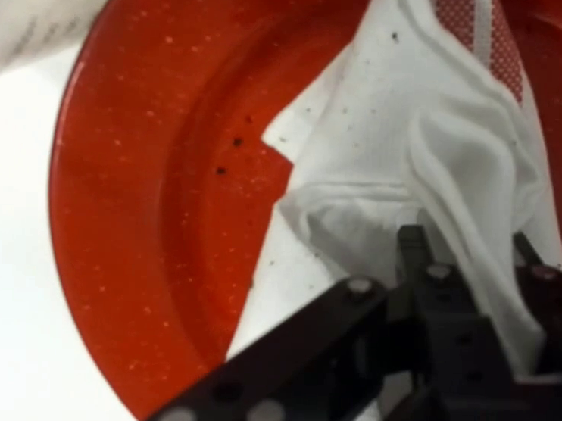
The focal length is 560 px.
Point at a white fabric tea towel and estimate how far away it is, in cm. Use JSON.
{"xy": [408, 133], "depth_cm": 15.2}
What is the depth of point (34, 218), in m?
0.221
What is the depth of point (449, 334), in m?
0.099
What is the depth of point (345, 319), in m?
0.109
